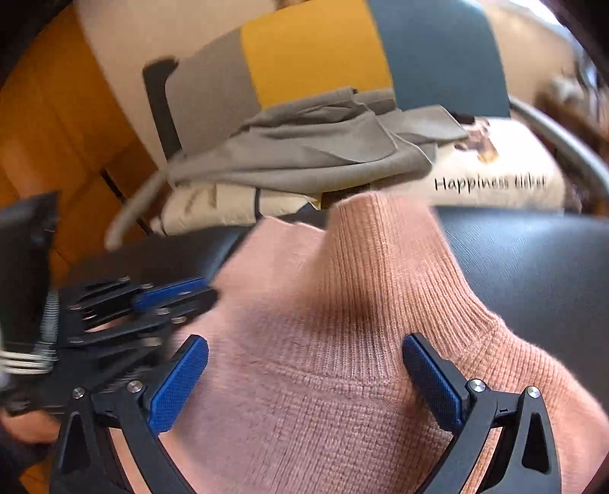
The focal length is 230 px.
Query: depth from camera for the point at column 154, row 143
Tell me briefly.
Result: About 99.1 centimetres.
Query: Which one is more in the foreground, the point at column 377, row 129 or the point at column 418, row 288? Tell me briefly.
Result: Closer: the point at column 418, row 288
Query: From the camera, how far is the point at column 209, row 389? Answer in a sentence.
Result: The depth is 11.0 centimetres.
